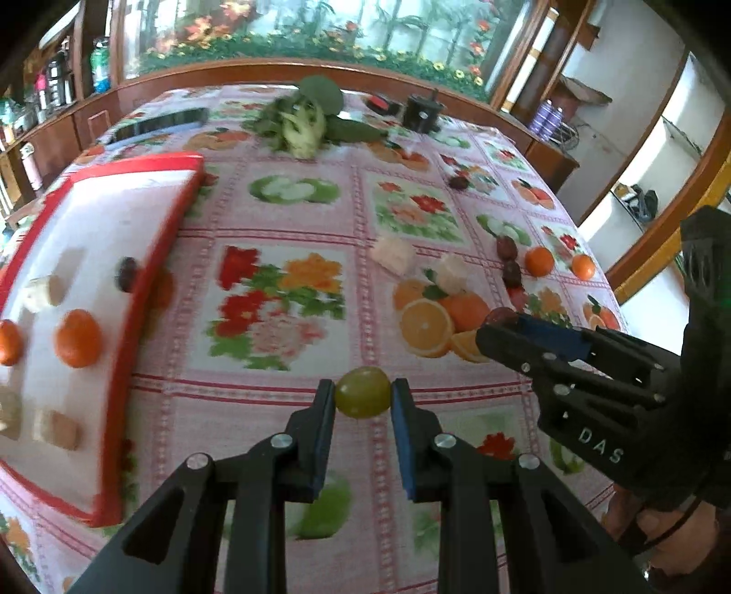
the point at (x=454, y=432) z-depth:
16 cm
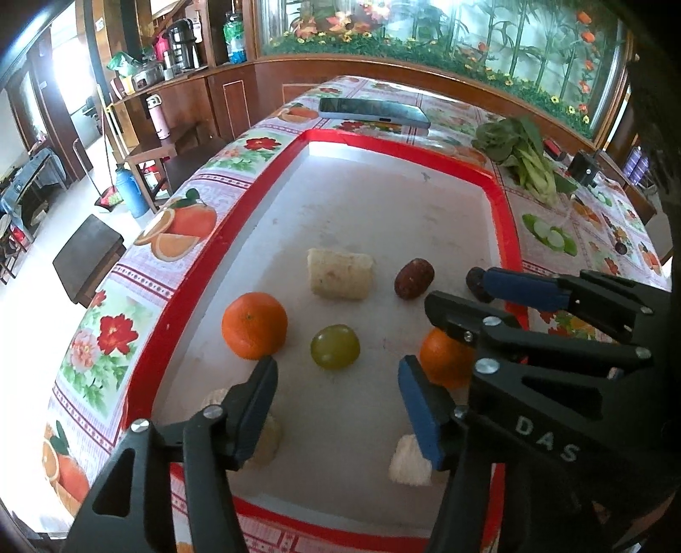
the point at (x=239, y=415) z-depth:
7 cm
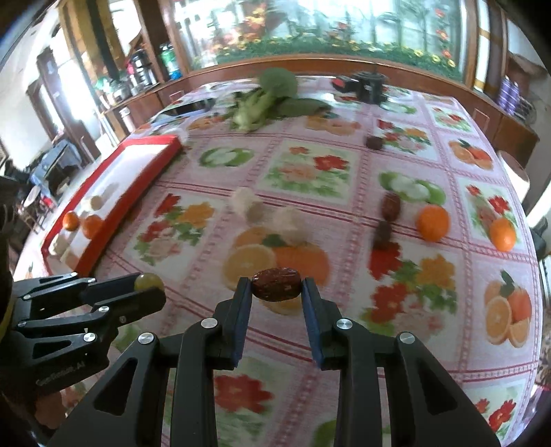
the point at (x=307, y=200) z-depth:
20 cm
